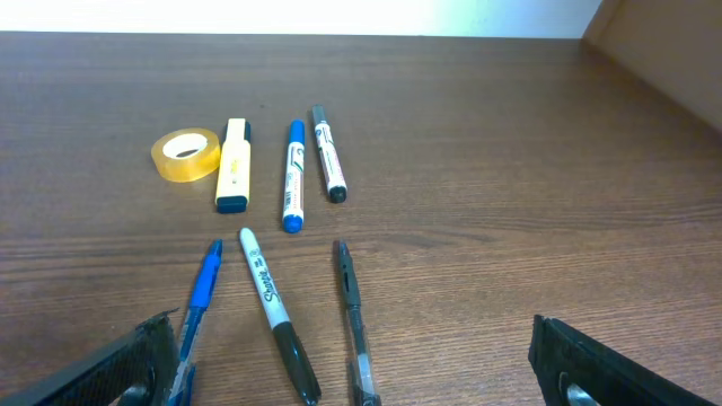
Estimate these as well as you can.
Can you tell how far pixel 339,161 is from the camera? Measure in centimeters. About 35.5 cm
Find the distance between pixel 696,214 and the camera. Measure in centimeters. About 34.1 cm
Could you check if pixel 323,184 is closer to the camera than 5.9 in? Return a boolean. False
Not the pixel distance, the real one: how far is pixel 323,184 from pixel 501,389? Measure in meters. About 0.208 m
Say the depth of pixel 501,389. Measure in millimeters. About 218 mm
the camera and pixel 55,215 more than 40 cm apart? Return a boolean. False
